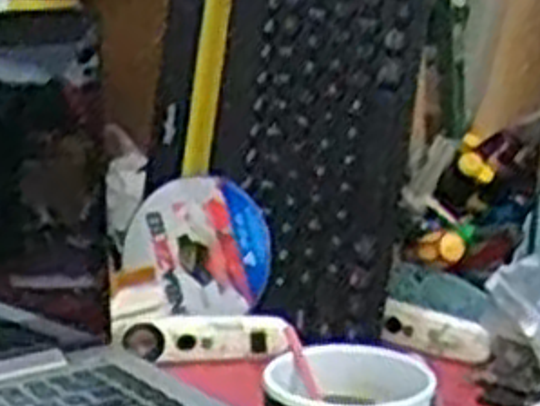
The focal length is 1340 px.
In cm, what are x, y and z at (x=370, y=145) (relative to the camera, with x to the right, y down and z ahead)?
(6.9, -3.9, 92.4)

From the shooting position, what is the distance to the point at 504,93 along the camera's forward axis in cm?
105.6

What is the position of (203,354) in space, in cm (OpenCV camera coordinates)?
(-4.5, 10.3, 90.8)

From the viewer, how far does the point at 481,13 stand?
41.78 inches

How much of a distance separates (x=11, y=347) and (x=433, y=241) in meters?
0.30

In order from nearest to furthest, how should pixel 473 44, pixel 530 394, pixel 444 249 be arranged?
pixel 530 394 → pixel 444 249 → pixel 473 44

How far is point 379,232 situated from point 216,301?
0.412 ft

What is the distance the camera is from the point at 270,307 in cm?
93.0

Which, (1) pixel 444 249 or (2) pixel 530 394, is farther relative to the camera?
(1) pixel 444 249

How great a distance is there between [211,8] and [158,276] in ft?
0.65

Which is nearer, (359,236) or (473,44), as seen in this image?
(359,236)

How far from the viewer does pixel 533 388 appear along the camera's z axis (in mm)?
831

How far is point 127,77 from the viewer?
101.8cm

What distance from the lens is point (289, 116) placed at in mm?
938

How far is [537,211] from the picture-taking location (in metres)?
0.96

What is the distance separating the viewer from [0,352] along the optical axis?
0.88 metres

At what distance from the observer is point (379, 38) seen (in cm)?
92.5

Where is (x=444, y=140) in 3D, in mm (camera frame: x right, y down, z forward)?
(128, -45, 988)

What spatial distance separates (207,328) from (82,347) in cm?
8.5

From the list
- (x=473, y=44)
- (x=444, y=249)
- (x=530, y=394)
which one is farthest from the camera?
(x=473, y=44)

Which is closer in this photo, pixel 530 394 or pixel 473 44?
pixel 530 394

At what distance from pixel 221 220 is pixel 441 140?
0.17 meters

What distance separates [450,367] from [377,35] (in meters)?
0.23
